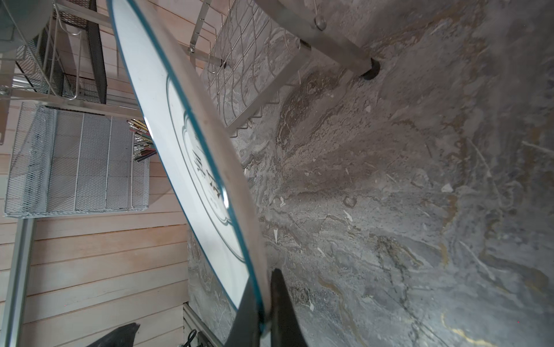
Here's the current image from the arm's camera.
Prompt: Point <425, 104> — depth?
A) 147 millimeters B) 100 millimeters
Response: A)

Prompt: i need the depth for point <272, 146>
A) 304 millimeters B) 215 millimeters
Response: A)

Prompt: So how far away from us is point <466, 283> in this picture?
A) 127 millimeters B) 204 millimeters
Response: A)

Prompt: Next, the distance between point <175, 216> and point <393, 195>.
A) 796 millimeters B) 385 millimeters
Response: A)

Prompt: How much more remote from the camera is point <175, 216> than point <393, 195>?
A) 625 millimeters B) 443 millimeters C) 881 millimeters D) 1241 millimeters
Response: A)

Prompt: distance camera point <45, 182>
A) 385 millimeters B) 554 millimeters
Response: B)

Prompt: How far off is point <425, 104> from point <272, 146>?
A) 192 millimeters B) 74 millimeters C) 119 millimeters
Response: A)

